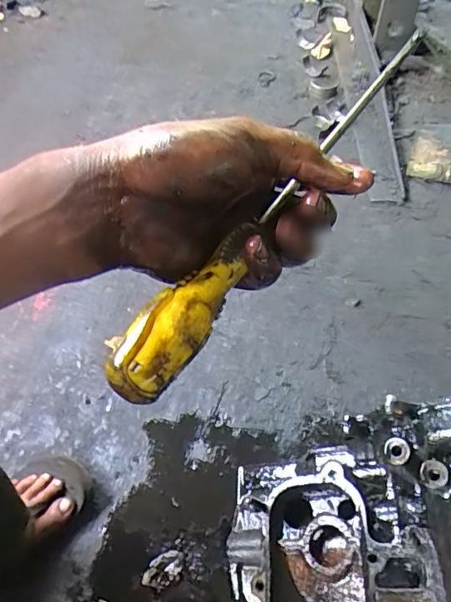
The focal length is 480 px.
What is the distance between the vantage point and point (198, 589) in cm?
62.8

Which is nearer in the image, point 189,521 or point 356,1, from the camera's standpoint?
point 189,521

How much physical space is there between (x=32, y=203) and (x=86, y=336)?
67.3cm

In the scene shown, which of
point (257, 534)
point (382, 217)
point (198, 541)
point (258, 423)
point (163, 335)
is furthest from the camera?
point (382, 217)

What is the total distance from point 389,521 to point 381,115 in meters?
0.99

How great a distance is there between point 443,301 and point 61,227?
0.80 metres

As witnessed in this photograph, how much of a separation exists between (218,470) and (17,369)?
38.2 centimetres

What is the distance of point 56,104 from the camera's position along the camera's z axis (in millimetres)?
1312

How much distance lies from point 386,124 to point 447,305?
0.51 m

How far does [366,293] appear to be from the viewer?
88.0cm

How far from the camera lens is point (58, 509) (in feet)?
2.16

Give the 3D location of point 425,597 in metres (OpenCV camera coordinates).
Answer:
(0.154, 0.228, 0.368)

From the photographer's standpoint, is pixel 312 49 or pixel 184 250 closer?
pixel 184 250

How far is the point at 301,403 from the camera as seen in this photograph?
0.77 meters

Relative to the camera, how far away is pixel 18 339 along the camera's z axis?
859 mm

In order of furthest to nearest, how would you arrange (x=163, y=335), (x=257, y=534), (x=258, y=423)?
(x=258, y=423)
(x=257, y=534)
(x=163, y=335)

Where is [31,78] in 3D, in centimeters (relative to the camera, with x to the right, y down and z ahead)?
(-56.2, -64.4, 141.2)

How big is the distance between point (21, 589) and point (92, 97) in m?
1.18

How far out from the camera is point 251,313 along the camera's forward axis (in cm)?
86.9

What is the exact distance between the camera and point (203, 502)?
0.69m

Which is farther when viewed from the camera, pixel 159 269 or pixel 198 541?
pixel 198 541

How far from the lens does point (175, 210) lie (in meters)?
0.22

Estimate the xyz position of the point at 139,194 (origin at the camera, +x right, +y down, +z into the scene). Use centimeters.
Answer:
(-3.7, -4.6, 21.1)
